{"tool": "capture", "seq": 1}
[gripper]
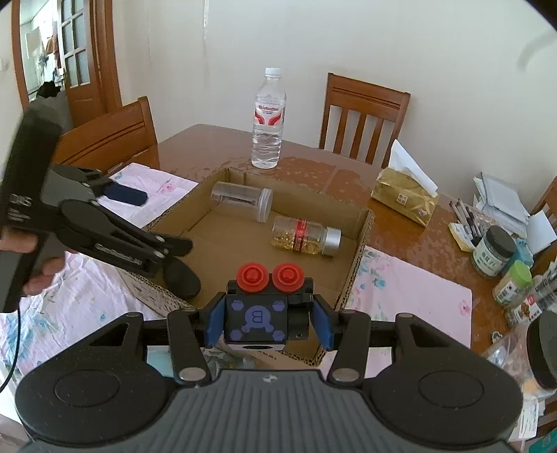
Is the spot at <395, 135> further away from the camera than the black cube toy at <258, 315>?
Yes
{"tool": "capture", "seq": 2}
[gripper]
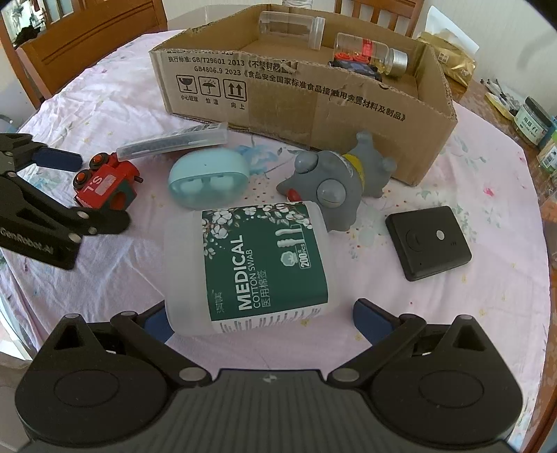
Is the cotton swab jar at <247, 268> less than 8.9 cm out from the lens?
No
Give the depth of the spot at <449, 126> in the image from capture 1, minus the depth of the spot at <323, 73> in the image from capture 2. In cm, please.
76.7
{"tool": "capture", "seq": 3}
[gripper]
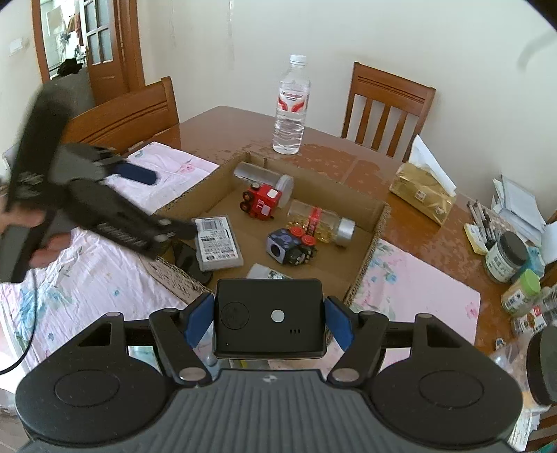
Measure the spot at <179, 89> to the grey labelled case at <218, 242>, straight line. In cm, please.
179.1
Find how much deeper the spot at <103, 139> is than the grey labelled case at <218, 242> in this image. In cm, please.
21.1
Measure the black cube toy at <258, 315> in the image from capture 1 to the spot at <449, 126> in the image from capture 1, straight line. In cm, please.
128.2
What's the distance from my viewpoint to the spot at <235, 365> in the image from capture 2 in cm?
13.4
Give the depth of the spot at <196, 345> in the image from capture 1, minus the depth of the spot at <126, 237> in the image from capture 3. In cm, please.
-9.1
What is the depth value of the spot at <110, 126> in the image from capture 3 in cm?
53.9
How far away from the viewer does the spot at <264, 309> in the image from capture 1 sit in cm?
12.3
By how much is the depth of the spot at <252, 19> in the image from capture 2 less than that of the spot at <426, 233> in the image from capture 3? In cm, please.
14.9
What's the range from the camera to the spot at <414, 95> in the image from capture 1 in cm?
90.5
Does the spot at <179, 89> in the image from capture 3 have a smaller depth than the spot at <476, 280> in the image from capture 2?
No
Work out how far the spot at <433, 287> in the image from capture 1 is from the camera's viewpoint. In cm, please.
34.3
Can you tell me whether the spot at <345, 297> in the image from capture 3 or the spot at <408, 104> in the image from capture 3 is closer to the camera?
spot at <345, 297> in the image from capture 3
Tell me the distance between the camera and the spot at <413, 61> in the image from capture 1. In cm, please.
80.9
